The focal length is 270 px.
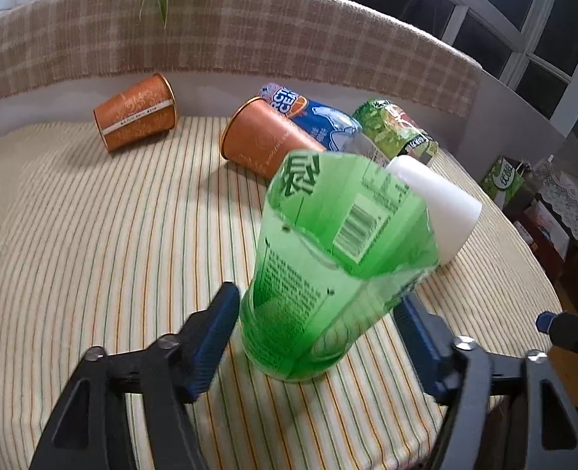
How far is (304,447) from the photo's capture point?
0.121 metres

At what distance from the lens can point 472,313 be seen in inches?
8.19

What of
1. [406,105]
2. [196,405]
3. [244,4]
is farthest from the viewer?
[406,105]

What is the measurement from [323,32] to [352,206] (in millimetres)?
311

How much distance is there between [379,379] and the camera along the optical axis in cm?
15.8

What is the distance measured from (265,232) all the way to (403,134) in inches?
9.78

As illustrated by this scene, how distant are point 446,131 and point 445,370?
22.74 inches

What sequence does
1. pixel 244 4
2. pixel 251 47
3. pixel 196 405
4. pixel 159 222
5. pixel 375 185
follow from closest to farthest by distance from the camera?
pixel 375 185 → pixel 196 405 → pixel 159 222 → pixel 244 4 → pixel 251 47

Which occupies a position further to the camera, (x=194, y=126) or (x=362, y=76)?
(x=362, y=76)

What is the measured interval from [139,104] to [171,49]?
4.05 inches

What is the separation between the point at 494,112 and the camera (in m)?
0.472

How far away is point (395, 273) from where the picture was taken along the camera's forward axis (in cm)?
6.7

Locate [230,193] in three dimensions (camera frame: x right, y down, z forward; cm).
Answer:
(-5.4, -3.7, 24.4)

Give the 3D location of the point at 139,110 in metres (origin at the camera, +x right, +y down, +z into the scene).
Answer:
(-0.157, -0.124, 0.228)

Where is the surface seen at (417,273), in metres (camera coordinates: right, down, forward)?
(0.037, 0.012, 0.072)

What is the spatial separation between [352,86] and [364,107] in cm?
10.8

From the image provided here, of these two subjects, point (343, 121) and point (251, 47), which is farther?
point (251, 47)

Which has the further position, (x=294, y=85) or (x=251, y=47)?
(x=294, y=85)

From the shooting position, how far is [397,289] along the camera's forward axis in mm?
76

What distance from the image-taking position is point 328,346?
100mm

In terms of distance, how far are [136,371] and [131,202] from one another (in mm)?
182

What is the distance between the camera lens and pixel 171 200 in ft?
0.732

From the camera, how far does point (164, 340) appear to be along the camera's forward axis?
7.9 cm
